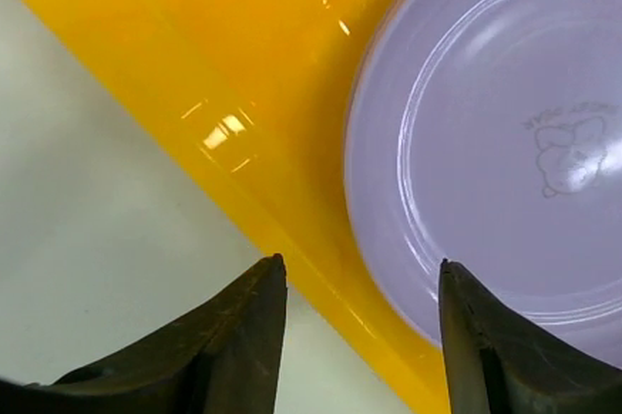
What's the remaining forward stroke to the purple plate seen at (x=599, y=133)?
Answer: 0.097 m
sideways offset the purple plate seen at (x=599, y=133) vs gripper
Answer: Right: 0.098 m
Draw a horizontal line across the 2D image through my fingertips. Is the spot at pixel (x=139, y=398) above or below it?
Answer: Below
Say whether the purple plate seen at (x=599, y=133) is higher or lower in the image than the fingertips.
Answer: Higher
